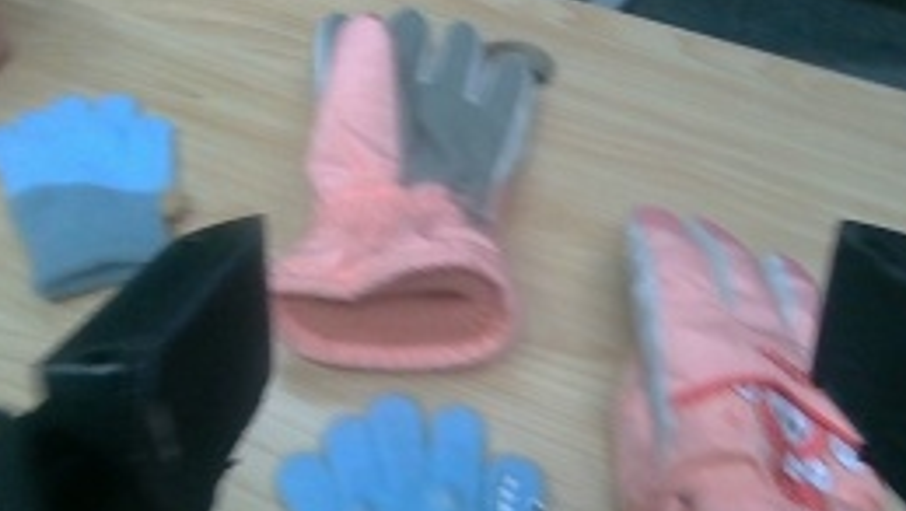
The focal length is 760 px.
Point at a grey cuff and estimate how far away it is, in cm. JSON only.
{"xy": [89, 229], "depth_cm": 32.8}
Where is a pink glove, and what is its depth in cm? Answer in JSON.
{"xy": [393, 292], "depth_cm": 28.5}
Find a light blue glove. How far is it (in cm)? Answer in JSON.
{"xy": [78, 155], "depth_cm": 36.5}
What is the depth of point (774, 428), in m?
0.243
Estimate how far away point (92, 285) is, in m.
0.318
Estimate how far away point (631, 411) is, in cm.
26.5
